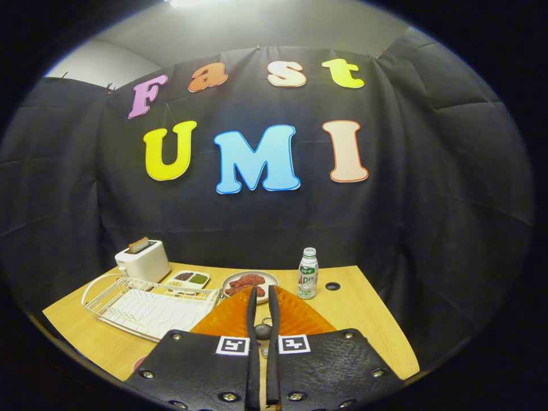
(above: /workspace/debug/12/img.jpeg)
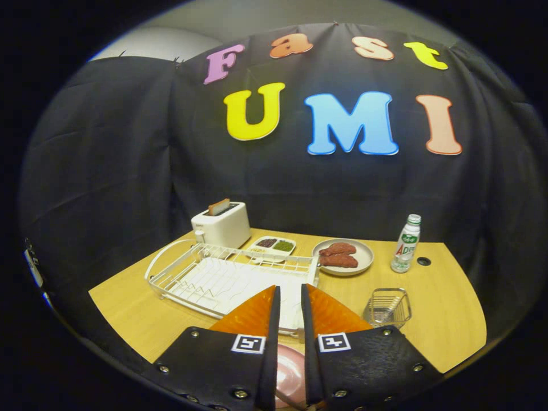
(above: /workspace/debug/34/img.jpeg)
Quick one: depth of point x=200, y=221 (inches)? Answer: 22.5 in
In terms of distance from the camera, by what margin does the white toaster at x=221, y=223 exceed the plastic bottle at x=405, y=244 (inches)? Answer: 7.3 in
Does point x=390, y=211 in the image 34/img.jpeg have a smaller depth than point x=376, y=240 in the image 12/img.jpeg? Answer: Yes
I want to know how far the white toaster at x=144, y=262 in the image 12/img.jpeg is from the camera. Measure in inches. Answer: 20.5 in
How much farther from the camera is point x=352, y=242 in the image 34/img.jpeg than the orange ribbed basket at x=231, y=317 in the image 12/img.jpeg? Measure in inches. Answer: 20.3 in
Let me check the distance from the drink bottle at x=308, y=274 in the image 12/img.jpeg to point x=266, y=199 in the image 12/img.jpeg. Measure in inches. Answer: 14.6 in
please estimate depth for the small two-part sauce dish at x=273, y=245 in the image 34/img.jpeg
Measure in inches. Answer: 25.9 in
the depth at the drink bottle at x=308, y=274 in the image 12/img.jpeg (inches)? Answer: 19.5 in
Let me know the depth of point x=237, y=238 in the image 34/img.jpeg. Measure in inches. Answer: 26.0 in
